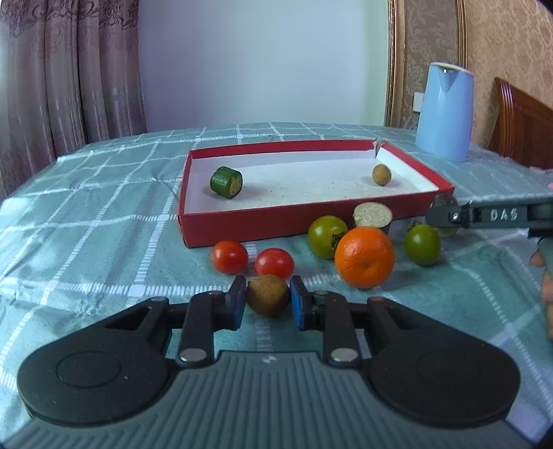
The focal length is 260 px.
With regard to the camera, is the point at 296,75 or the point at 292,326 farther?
the point at 296,75

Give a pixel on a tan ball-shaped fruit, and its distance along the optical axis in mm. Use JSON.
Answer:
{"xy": [382, 174], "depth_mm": 316}

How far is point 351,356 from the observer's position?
0.059 metres

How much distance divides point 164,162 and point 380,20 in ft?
3.725

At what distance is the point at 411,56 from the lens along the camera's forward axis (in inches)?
31.91

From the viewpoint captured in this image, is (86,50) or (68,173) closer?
(68,173)

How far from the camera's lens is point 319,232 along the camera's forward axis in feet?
0.640

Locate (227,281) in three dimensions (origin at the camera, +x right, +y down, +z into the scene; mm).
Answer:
(-30, 46, 184)

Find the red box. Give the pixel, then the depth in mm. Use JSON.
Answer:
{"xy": [242, 228], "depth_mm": 212}

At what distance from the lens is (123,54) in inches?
37.37

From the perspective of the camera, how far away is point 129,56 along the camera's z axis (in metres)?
0.986

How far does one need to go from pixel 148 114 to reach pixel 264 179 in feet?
3.924

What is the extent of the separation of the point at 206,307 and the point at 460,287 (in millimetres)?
196

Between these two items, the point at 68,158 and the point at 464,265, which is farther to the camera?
the point at 68,158

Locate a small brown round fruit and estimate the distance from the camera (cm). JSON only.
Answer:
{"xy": [267, 295], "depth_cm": 13.7}

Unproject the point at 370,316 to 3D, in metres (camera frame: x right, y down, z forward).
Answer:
(0.038, 0.036, 0.086)

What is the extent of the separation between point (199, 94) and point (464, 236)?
124.3 centimetres

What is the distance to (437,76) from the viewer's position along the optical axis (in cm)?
43.2

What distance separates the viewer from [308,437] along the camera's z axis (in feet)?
0.114

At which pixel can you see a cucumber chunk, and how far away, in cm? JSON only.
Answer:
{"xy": [226, 182], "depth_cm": 27.4}

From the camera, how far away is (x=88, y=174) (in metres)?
0.382
